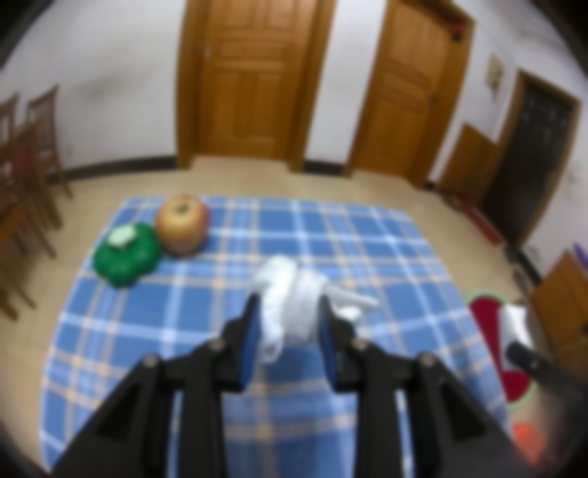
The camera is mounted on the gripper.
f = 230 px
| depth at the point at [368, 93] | 135.4 cm |
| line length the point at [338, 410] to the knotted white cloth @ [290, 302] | 13.0 cm |
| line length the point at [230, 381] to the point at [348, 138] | 183.0 cm |
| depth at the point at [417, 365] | 6.0 cm |
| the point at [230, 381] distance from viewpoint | 6.0 cm |
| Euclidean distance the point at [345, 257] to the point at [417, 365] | 24.2 cm |
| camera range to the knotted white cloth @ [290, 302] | 10.9 cm |
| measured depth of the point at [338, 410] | 15.3 cm |
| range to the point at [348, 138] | 160.3 cm |
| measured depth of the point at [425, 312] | 24.6 cm |
